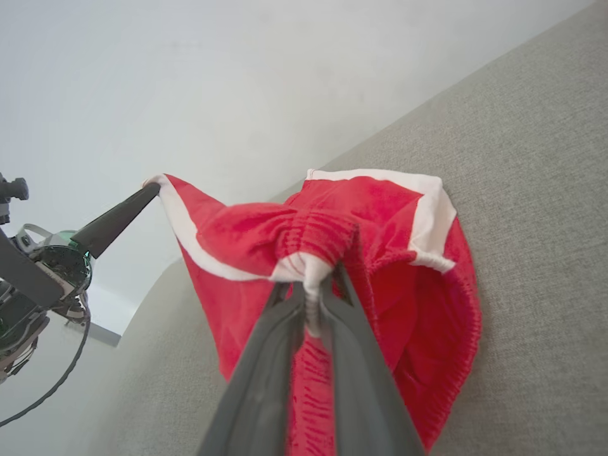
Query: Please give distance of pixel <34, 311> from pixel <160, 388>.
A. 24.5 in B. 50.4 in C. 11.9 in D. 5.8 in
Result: D
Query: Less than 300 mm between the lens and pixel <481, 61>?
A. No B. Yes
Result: A
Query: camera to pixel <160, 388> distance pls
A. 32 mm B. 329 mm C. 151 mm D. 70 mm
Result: B
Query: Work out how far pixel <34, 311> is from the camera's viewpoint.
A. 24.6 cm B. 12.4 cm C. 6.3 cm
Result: A
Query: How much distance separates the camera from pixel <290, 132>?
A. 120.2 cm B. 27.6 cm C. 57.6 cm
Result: C
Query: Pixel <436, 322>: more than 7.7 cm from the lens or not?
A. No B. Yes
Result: B
